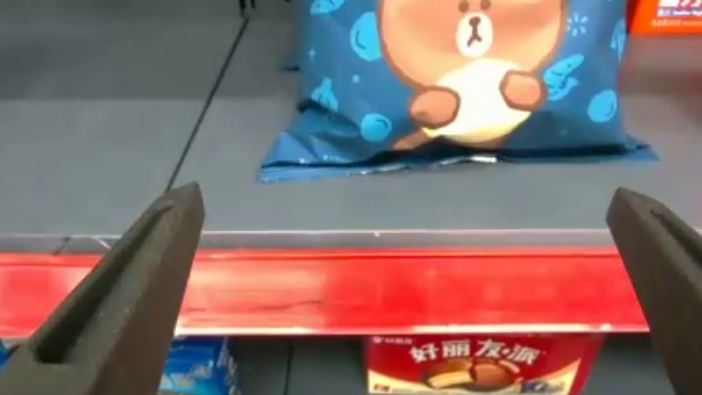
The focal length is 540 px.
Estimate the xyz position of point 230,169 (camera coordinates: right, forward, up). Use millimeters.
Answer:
(-63, 287, 14)

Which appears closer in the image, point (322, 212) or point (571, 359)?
point (322, 212)

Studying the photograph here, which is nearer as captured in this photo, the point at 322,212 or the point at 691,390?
the point at 691,390

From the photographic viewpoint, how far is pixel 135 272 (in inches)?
3.80

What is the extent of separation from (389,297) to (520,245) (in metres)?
0.063

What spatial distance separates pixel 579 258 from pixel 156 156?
22.5 cm

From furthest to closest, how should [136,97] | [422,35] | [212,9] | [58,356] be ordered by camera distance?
[212,9] → [136,97] → [422,35] → [58,356]

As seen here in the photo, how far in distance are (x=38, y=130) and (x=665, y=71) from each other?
403 mm

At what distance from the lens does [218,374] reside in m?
0.494

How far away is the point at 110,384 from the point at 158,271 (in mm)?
24

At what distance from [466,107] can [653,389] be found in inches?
18.72

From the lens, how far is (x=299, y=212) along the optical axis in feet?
0.834

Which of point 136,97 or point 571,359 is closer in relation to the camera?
point 136,97

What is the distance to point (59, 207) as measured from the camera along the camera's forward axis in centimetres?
26.8

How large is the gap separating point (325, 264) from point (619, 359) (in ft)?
1.588

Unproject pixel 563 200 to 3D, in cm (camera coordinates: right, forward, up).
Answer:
(10.1, 25.0, -0.2)

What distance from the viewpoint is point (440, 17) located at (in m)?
0.237

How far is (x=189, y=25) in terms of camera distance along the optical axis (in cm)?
46.0

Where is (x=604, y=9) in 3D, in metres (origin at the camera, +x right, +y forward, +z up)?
(0.114, 0.239, 0.084)

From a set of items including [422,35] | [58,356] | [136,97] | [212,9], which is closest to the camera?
[58,356]

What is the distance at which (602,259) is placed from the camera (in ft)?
0.749

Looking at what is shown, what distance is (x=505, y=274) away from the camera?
23.4cm

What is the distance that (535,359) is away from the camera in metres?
0.522
